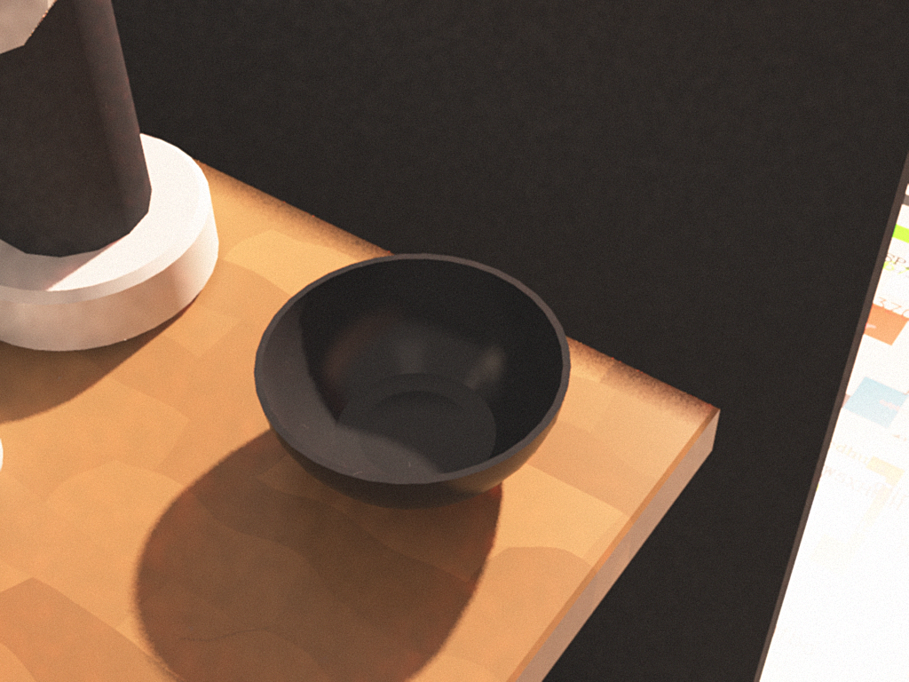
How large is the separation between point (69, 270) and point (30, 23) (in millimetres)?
126

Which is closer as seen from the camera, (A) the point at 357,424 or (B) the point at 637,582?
(A) the point at 357,424

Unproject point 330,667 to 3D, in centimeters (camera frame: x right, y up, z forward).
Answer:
(-4.3, -11.3, 45.9)

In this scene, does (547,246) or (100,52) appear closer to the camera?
(100,52)

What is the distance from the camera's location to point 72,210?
0.541 metres

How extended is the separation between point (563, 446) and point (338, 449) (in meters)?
0.089

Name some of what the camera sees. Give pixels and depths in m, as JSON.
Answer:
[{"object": "bowl", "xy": [413, 378], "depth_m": 0.547}]

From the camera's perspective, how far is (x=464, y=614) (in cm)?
47.3

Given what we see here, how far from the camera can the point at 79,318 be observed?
1.802ft

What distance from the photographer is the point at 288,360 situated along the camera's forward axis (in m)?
0.521

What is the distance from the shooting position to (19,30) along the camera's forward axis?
45.7 cm

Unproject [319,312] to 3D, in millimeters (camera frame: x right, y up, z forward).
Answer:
(-54, 12, 532)

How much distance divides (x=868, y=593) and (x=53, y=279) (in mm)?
868

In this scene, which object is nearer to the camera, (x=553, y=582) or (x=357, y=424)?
(x=553, y=582)

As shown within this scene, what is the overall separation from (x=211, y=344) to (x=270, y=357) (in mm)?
71

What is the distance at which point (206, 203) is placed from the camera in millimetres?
584

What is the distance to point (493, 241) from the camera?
80.4 cm

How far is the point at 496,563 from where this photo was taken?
0.488 meters
